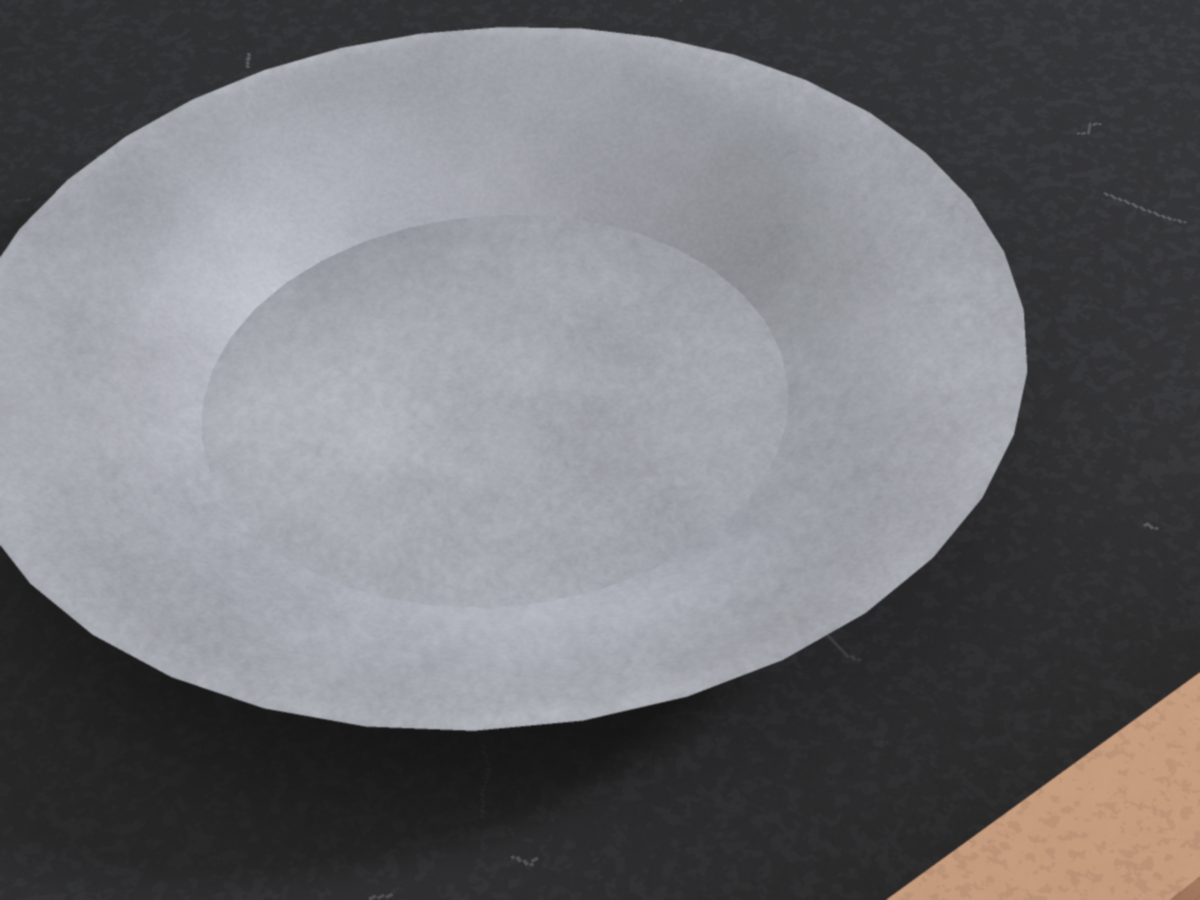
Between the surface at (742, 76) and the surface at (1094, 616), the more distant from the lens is the surface at (742, 76).
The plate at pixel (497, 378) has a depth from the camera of forty-two centimetres.
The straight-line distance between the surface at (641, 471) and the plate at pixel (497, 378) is three centimetres.
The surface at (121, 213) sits forty-four centimetres from the camera.
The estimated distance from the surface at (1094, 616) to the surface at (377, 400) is twelve centimetres.
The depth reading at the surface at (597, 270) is forty-four centimetres.
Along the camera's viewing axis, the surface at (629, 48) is forty-six centimetres out.
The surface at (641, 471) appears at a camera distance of forty centimetres.
